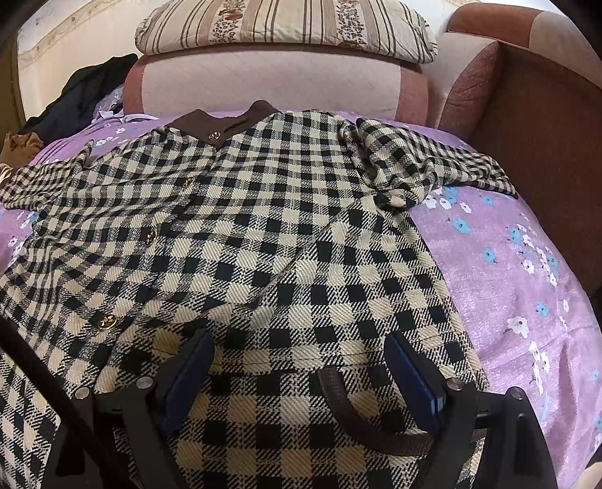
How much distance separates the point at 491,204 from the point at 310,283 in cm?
31.3

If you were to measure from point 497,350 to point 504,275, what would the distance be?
93 millimetres

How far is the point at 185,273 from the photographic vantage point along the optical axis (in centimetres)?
16.0

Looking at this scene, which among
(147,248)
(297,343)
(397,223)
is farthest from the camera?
(397,223)

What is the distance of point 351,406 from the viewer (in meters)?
0.105

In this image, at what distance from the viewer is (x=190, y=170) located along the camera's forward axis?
0.251 m

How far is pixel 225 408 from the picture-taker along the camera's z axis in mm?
101

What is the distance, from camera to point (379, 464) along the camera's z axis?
0.081 metres

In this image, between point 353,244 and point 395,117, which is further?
point 395,117

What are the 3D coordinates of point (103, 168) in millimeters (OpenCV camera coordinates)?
(-251, -105, 228)

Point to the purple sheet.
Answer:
(514,278)

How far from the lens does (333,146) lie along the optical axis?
11.93 inches

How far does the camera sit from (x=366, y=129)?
266 millimetres

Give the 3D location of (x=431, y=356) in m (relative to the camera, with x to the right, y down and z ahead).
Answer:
(0.081, 0.067, 0.124)

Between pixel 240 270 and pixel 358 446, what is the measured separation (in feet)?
0.440

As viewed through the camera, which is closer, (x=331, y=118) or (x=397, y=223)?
(x=397, y=223)

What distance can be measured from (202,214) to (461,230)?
0.262 metres

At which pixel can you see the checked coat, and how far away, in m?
[263,238], 0.190 m

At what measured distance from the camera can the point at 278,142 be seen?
0.301m
